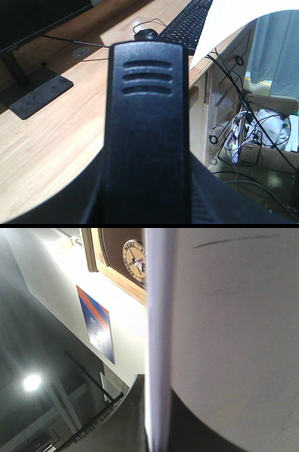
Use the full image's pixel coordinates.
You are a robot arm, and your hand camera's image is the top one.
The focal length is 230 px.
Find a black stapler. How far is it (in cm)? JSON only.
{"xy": [147, 116], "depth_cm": 8.9}
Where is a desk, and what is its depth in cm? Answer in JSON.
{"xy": [51, 135], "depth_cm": 55.1}
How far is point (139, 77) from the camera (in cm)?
9.4
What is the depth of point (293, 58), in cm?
133.0
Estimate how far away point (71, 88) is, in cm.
68.0
